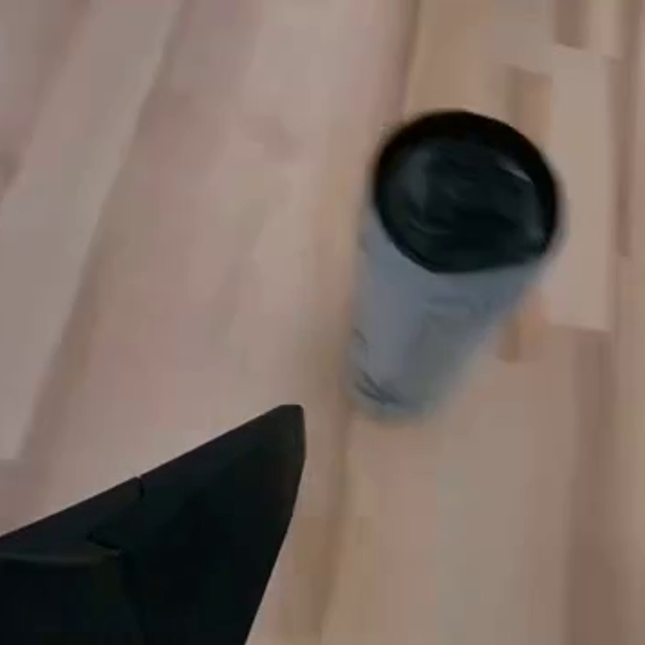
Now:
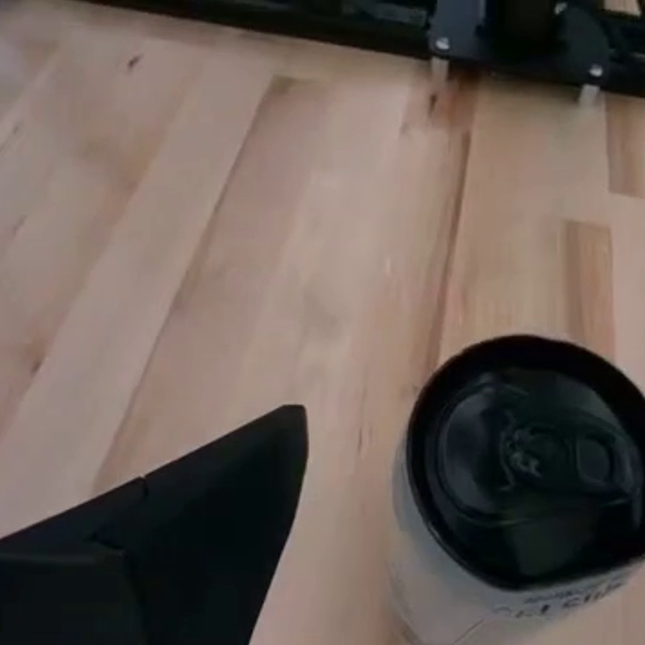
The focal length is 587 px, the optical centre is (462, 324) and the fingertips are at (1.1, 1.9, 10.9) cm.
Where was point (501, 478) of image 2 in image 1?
[439, 210]
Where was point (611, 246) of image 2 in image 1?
[550, 94]
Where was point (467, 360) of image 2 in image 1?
[416, 128]
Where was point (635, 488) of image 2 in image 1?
[534, 218]
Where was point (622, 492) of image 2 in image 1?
[525, 220]
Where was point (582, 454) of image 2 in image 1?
[499, 195]
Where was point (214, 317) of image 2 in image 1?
[180, 136]
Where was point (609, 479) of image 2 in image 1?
[517, 213]
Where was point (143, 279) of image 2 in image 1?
[107, 96]
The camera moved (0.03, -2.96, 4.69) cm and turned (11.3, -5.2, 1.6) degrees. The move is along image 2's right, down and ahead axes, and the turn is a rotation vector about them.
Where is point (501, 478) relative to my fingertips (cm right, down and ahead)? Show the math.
Match in image 1: (439, 210)
Lens distortion: small
Corrected for the turn = (439, 210) rotated by (-11.3, 5.2, -1.6) degrees = (491, 327)
Disparity in y = 327 − 478 = -151 px
Pixels from centre = 327 − 324 = 3 px
Depth = (focal length × move down − pixels from centre × move ahead) ÷ disparity = (587 × (-2.96) − 3 × 4.69) ÷ (-151) = (-1737.52 − 14.07) ÷ (-151) = -1751.59 ÷ (-151) = 11.6 cm
Right of the camera = (x − centre x) × depth ÷ focal length = (501 − 462) × 11.6 ÷ 587 = 0.8 cm
Down from the camera = (y − centre y) × depth ÷ focal length = (478 − 324) × 11.6 ÷ 587 = 3.0 cm
Offset = (right, down, depth) − fingertips = (0.8, 3.0, 11.6) − (1.1, 1.9, 10.9) = (-0.3, 1.1, 0.7) cm
Between the fingers? maybe
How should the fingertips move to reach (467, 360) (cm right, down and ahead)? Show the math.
Match in image 1: (416, 128)
Lens distortion: small
Corrected for the turn = (416, 128) rotated by (-11.3, 5.2, -1.6) degrees = (467, 251)
Disparity in y = 251 − 360 = -109 px
Pixels from centre = 251 − 324 = -73 px
Depth = (focal length × move down − pixels from centre × move ahead) ÷ disparity = (587 × (-2.96) − (-73) × 4.69) ÷ (-109) = (-1737.52 − (-342.37)) ÷ (-109) = -1395.15 ÷ (-109) = 12.8 cm
Right of the camera = (x − centre x) × depth ÷ focal length = (467 − 462) × 12.8 ÷ 587 = 0.1 cm
Down from the camera = (y − centre y) × depth ÷ focal length = (360 − 324) × 12.8 ÷ 587 = 0.8 cm
Offset = (right, down, depth) − fingertips = (0.1, 0.8, 12.8) − (1.1, 1.9, 10.9) = (-1.0, -1.1, 1.9) cm
Between the fingers? no
